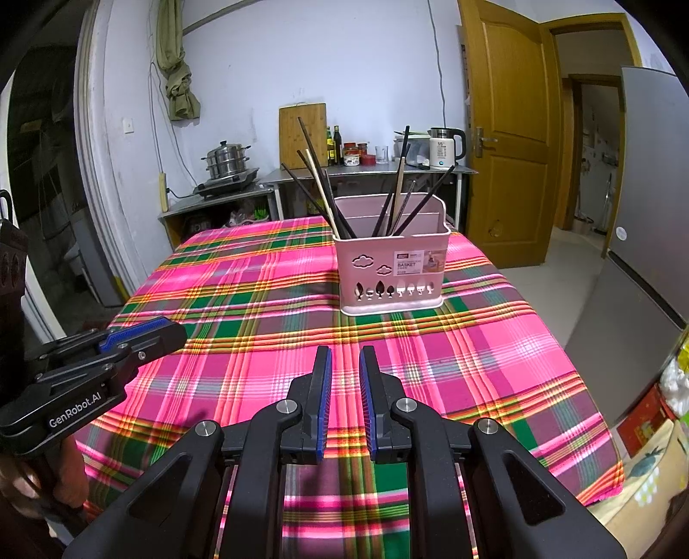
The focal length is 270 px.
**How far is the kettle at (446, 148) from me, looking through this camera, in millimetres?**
1184 mm.

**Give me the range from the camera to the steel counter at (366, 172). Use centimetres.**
126.1 cm.

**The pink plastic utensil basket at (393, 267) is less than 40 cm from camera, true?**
Yes.

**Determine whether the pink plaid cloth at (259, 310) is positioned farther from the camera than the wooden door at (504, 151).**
No.

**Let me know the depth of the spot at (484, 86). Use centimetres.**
103.4 cm.

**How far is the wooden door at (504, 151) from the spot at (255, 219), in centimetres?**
155.1 cm.

